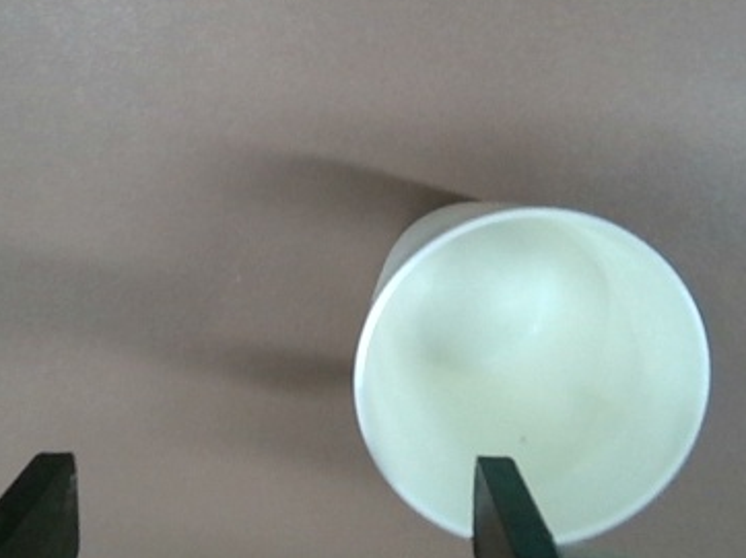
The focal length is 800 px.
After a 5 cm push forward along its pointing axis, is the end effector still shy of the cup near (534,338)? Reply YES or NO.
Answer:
YES
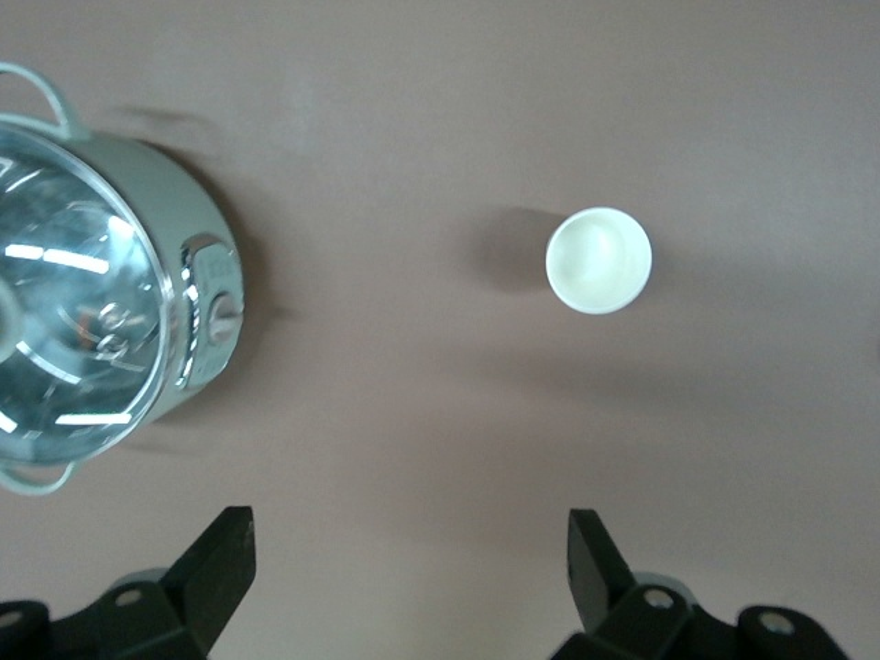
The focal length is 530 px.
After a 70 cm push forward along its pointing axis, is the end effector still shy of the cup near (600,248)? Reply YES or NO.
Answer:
NO
